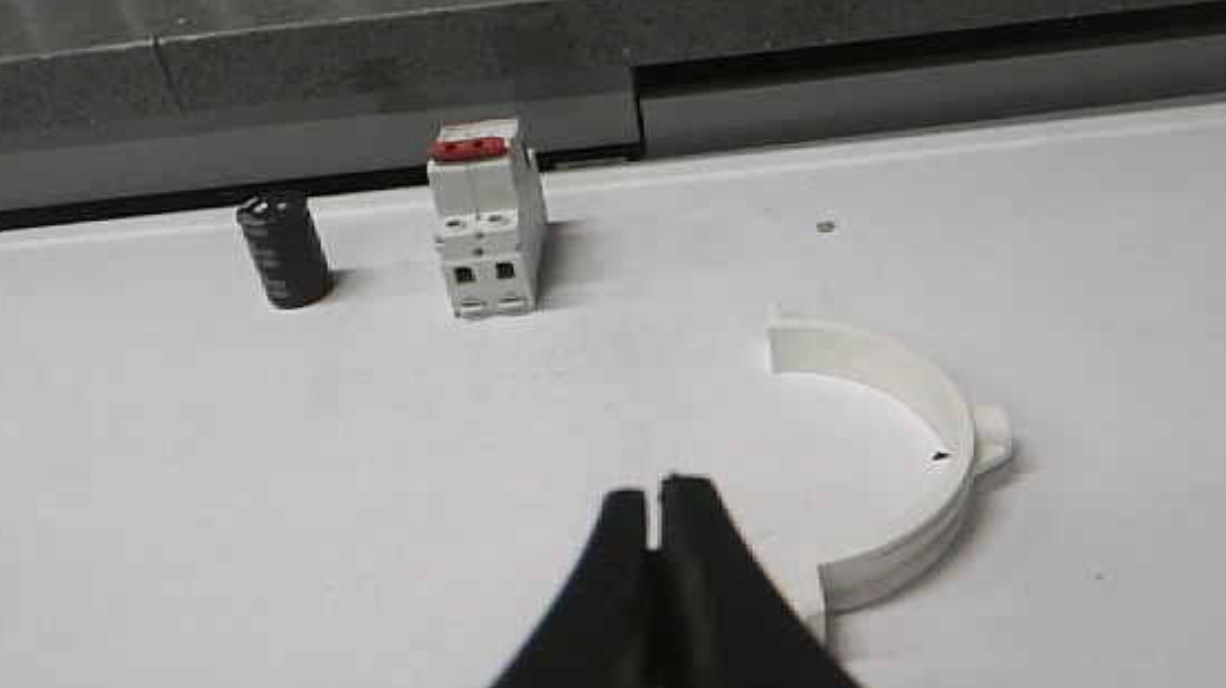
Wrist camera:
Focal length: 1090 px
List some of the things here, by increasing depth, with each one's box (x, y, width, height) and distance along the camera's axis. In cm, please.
- white curved plastic part: [768, 303, 243, 336], 30.7 cm
- black cylinder: [237, 190, 95, 120], 48.1 cm

